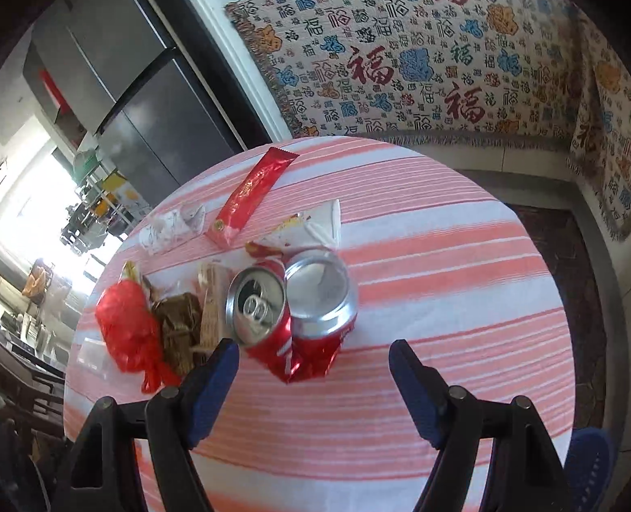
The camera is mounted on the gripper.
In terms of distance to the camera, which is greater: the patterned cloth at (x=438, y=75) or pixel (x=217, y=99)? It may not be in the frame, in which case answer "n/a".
The more distant is pixel (x=217, y=99).

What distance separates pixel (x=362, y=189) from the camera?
22.2 cm.

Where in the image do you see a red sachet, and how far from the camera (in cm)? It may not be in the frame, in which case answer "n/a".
(x=252, y=197), 24.1 cm

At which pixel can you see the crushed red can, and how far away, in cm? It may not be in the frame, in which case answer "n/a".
(x=292, y=313), 13.7 cm

